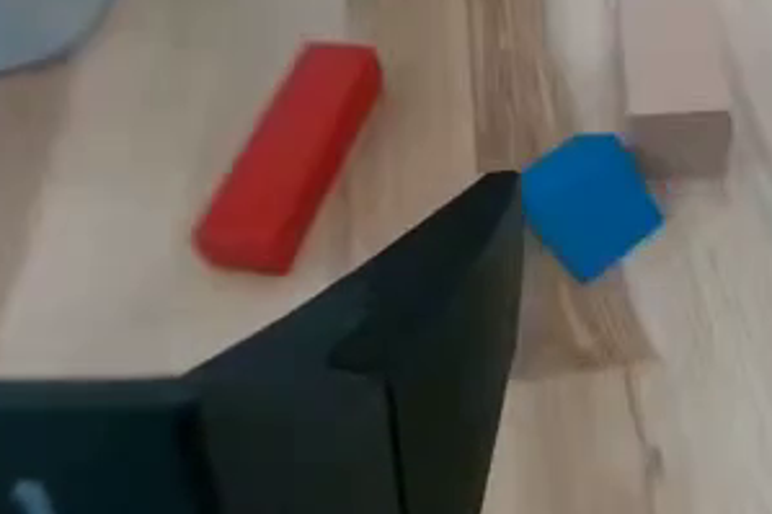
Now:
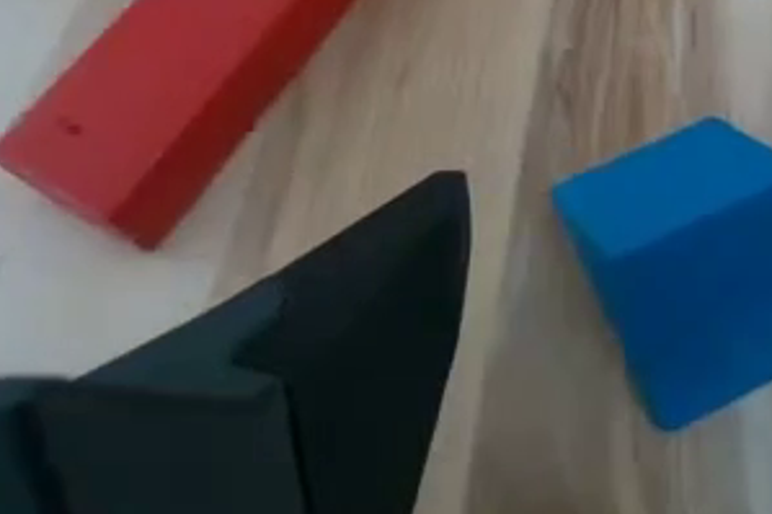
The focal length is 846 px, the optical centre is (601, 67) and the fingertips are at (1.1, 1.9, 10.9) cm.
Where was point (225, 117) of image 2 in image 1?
[310, 194]
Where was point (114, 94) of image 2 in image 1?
[251, 193]
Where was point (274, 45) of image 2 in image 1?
[329, 151]
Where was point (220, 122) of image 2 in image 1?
[308, 197]
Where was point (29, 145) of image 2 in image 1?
[210, 230]
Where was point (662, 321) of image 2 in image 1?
[570, 220]
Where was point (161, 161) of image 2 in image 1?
[283, 224]
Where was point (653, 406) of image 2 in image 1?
[576, 273]
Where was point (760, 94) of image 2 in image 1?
[597, 116]
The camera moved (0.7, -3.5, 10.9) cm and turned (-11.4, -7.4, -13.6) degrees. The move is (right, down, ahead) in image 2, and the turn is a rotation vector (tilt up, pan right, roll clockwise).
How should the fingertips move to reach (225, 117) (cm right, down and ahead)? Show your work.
Match in image 1: (310, 194)
Lens distortion: small
Corrected for the turn = (310, 194) rotated by (11.4, 7.4, 13.6) degrees = (426, -32)
Parallax in x = 426 − 225 = 201 px
Pixels from centre = 426 − 601 = -175 px
Depth = (focal length × move right − pixels from centre × move ahead) / parallax = (846 × 0.7 − (-175) × 10.9) / 201 = (592.2 − (-1907.5)) / 201 = 2499.7 / 201 = 12.4 cm
Right of the camera = (x − centre x) × depth / focal length = (225 − 601) × 12.4 / 846 = -5.5 cm
Down from the camera = (y − centre y) × depth / focal length = (117 − 67) × 12.4 / 846 = 0.7 cm
From the fingertips = (right, down, depth) − fingertips = (-5.5, 0.7, 12.4) − (1.1, 1.9, 10.9) = (-6.6, -1.2, 1.5) cm
Between the fingers? no
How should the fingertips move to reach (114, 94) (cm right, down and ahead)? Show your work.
Match in image 1: (251, 193)
Lens distortion: small
Corrected for the turn = (251, 193) rotated by (11.4, 7.4, 13.6) degrees = (373, -46)
Parallax in x = 373 − 114 = 259 px
Pixels from centre = 373 − 601 = -228 px
Depth = (focal length × move right − pixels from centre × move ahead) / parallax = (846 × 0.7 − (-228) × 10.9) / 259 = (592.2 − (-2485.2)) / 259 = 3077.4 / 259 = 11.9 cm
Right of the camera = (x − centre x) × depth / focal length = (114 − 601) × 11.9 / 846 = -6.9 cm
Down from the camera = (y − centre y) × depth / focal length = (94 − 67) × 11.9 / 846 = 0.4 cm
From the fingertips = (right, down, depth) − fingertips = (-6.9, 0.4, 11.9) − (1.1, 1.9, 10.9) = (-8.0, -1.5, 1.0) cm
Between the fingers? no
